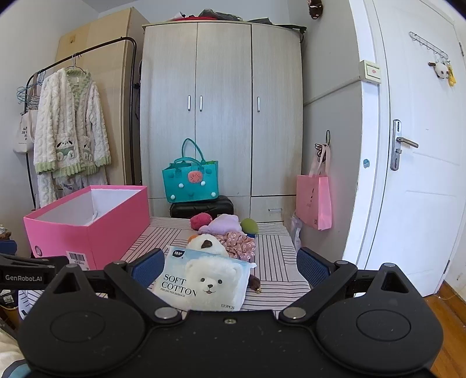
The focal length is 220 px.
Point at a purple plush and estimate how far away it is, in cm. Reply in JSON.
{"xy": [225, 223], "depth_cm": 49.7}
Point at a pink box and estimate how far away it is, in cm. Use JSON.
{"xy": [91, 226], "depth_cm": 30.2}
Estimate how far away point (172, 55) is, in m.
1.102
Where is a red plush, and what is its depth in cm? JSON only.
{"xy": [196, 219], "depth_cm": 55.7}
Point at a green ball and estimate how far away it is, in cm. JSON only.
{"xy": [248, 225], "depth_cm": 53.1}
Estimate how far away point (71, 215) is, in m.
0.474
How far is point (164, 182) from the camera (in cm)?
114.3
